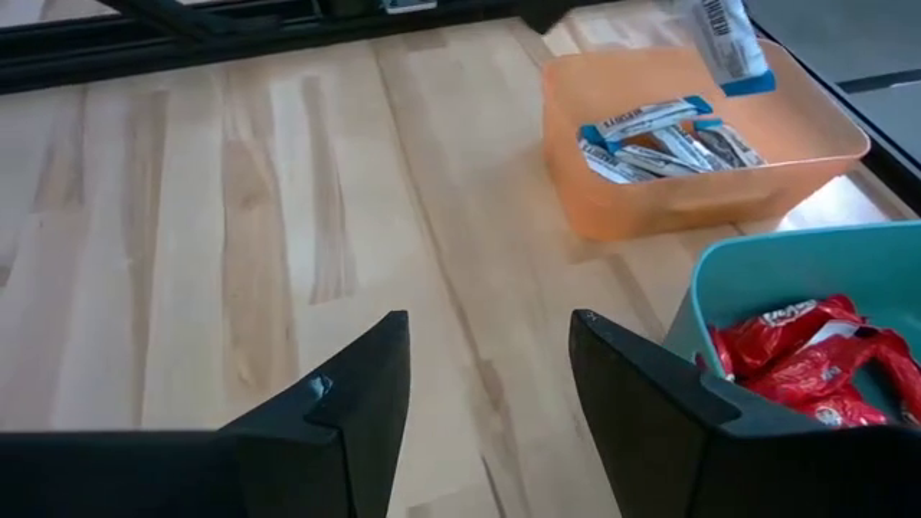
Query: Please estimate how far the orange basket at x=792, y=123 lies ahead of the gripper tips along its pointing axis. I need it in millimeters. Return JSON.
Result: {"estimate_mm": 256}
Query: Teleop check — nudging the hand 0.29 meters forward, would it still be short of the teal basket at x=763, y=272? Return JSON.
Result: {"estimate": false}
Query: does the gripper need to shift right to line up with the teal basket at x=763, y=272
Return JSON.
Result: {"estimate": true}
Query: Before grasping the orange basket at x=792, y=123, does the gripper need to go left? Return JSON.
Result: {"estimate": false}
